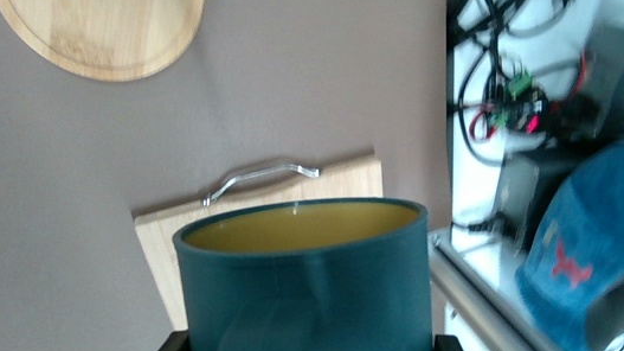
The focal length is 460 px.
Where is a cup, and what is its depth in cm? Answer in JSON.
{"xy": [306, 342], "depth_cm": 10.2}
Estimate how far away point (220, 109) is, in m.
0.400
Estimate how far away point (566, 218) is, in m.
0.477
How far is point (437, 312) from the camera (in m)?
0.627
